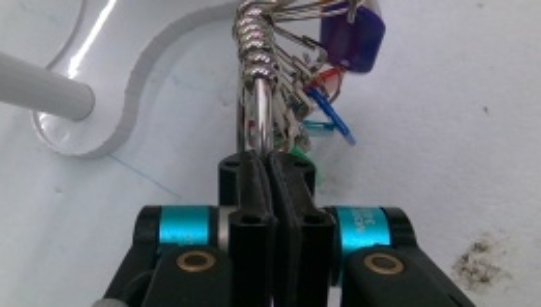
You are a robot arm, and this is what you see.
Estimate the distance between the camera and pixel x=467, y=34. (in mm) Number only.

216

What's the depth to pixel x=349, y=283? (in mm) Number only.

73

How far does the camera sit from pixel x=399, y=17? (in mm) Number only.

221

Is pixel x=44, y=166 more than 500 millimetres from where the picture was taken? Answer yes or no.

no

